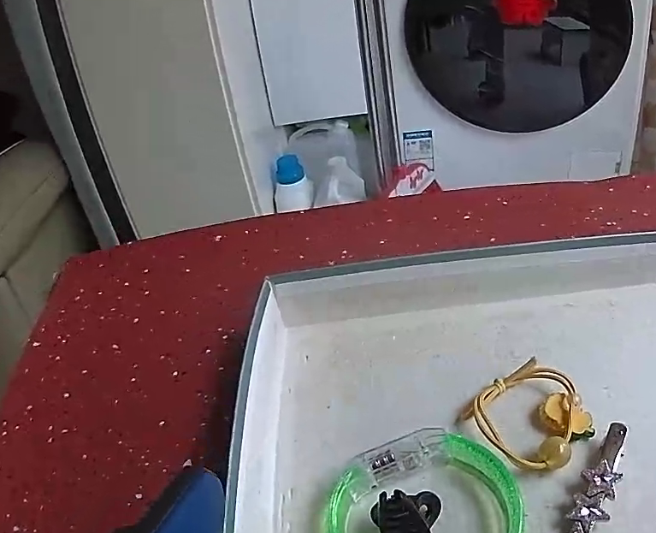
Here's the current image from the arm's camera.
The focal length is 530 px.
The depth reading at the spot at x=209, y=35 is 769 millimetres.
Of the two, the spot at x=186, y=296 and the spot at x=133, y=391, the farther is the spot at x=186, y=296.
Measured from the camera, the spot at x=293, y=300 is 276 millimetres away.
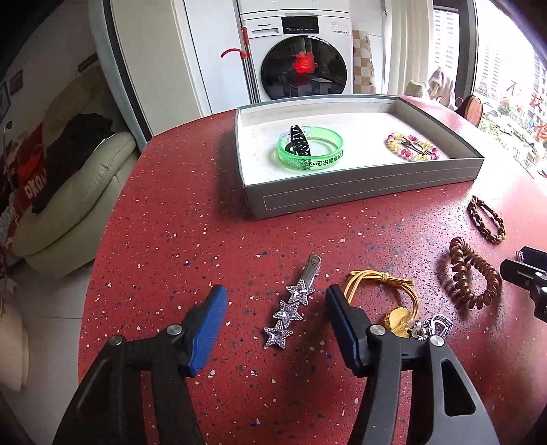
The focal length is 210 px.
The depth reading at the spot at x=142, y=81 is 575 millimetres.
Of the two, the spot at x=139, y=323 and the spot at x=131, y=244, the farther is the spot at x=131, y=244.
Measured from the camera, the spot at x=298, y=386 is 95 millimetres away.
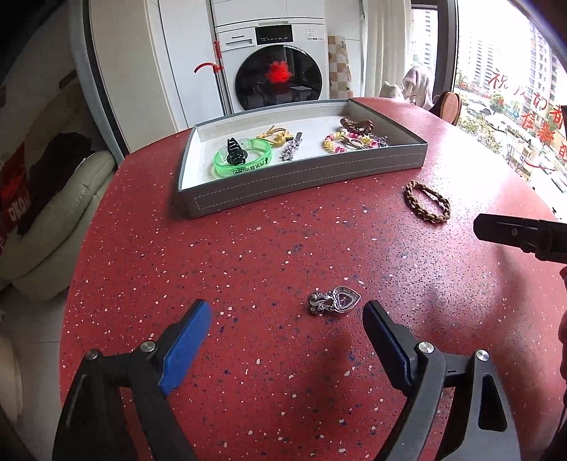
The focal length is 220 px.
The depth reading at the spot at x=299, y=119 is 352 millimetres.
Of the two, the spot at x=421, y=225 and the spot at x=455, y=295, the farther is the spot at x=421, y=225.
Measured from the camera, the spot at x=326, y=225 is 187 millimetres away.
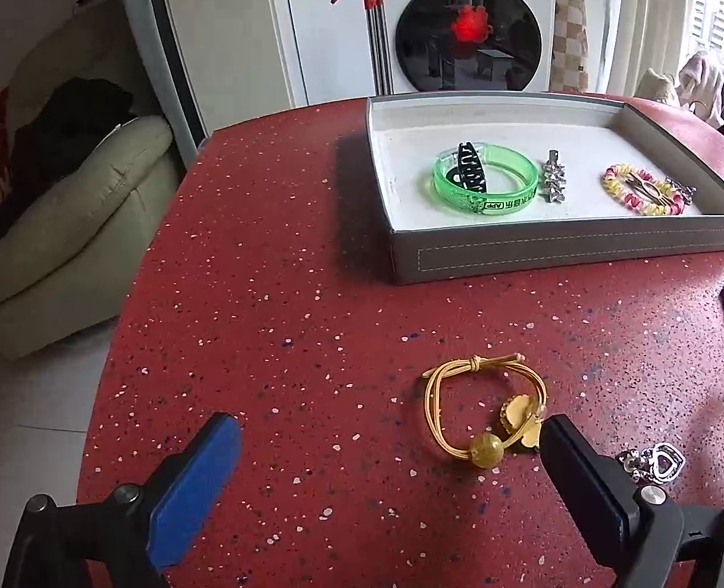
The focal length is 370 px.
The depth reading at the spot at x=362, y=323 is 186 millimetres.
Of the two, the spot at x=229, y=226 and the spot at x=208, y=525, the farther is the spot at x=229, y=226.
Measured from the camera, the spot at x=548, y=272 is 190 millimetres away.
